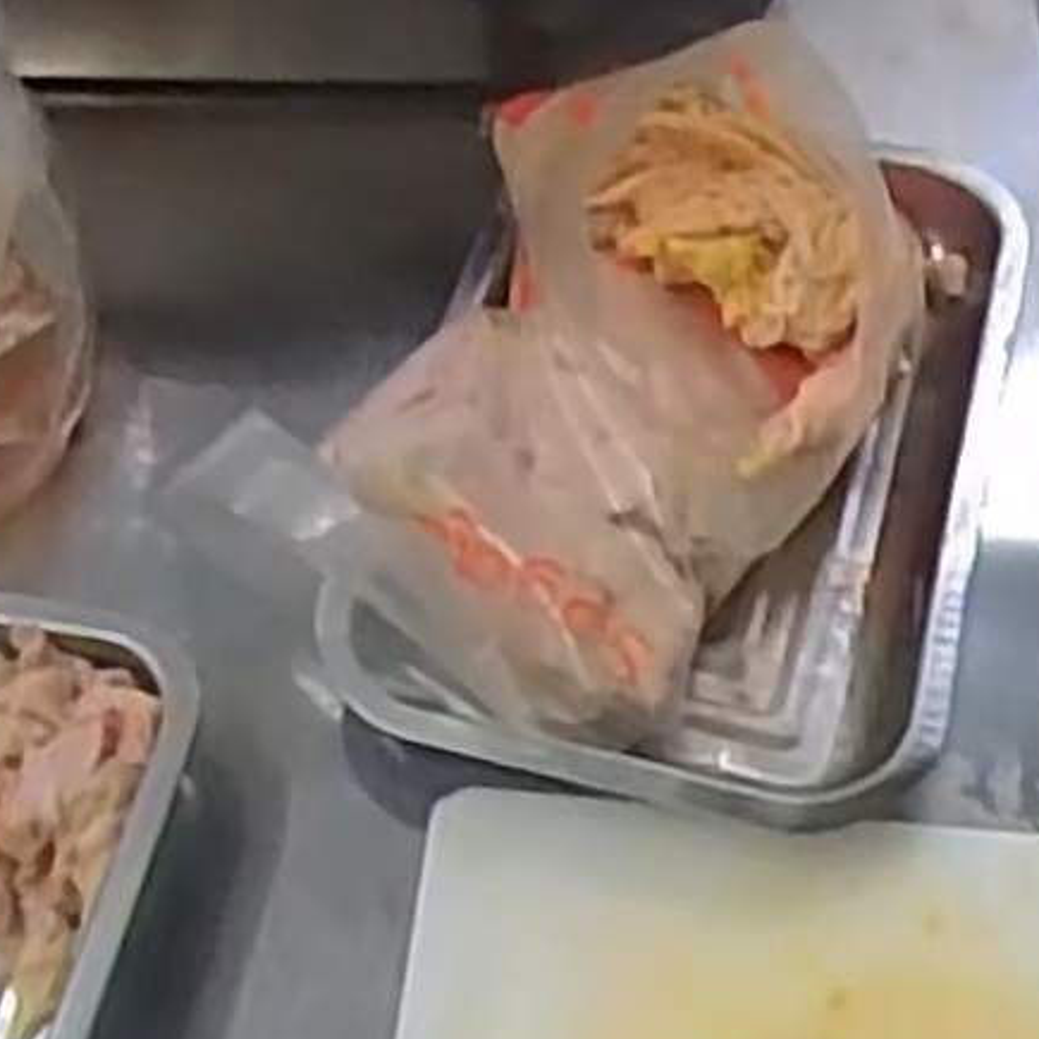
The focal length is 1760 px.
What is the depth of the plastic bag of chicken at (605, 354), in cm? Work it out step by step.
Edge pixels: (816, 54), (394, 626)
Actual span: about 24.4 cm
Span in pixels = sqrt((816 - 394)^2 + (626 - 54)^2) = 711 px
Depth = focal length * actual span / span in pixels = 1760 * 24.4 / 711 = 60.4 cm
